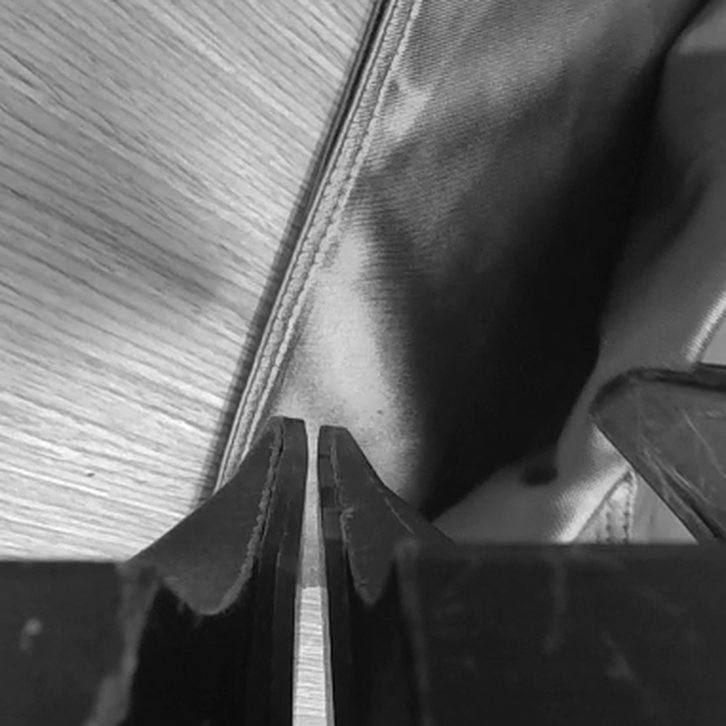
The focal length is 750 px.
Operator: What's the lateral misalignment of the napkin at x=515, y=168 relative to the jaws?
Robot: right by 5.1 cm
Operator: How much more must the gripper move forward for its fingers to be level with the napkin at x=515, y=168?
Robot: approx. 7.0 cm
